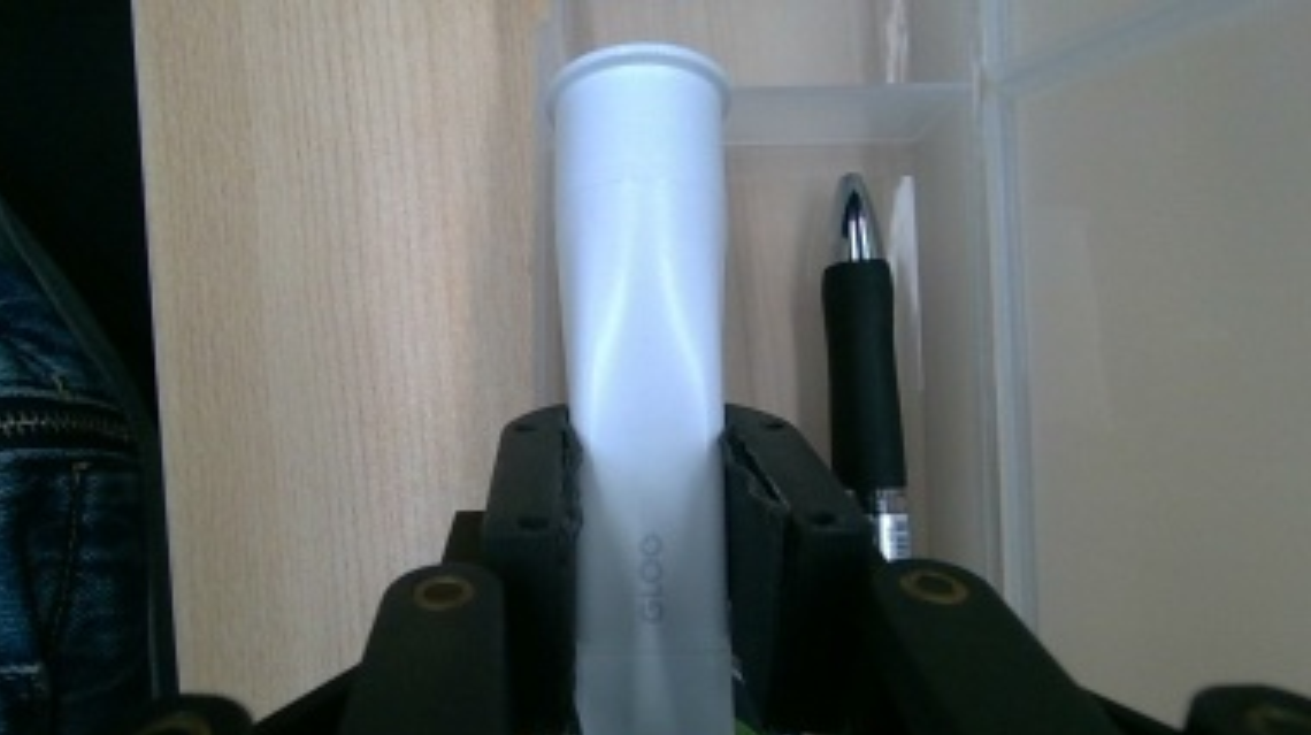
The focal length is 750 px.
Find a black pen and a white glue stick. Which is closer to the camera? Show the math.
Black pen: pixel (864, 367), depth ≈ 12.5 cm
White glue stick: pixel (643, 329), depth ≈ 9.0 cm
Compare the depths: 9.0 < 12.5
Closer to the camera: white glue stick
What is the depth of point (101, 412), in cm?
19.3
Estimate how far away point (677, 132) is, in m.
0.09
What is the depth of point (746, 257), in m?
0.14
